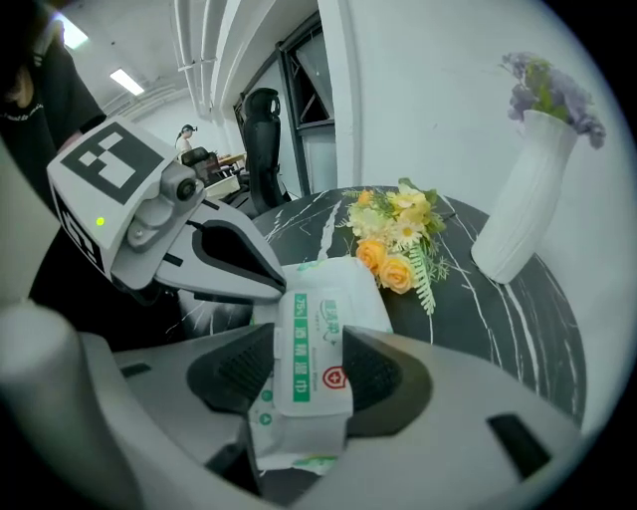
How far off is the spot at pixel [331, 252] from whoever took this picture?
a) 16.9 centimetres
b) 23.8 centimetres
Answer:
b)
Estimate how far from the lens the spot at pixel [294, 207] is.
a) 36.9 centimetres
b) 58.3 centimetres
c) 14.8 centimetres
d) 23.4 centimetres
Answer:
a)
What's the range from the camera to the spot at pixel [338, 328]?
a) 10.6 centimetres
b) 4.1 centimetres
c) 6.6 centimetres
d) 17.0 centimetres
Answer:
a)
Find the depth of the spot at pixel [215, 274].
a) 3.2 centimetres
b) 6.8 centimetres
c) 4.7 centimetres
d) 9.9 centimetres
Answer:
d)
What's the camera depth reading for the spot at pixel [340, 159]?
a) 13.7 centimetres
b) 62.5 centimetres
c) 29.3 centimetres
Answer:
b)
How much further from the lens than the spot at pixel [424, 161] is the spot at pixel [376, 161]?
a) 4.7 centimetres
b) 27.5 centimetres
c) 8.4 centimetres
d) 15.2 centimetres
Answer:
d)
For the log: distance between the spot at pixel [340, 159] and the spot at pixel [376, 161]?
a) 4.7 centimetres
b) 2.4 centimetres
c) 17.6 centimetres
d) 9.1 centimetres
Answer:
c)
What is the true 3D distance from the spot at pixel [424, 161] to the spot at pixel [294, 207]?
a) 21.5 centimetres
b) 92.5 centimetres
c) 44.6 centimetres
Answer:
c)
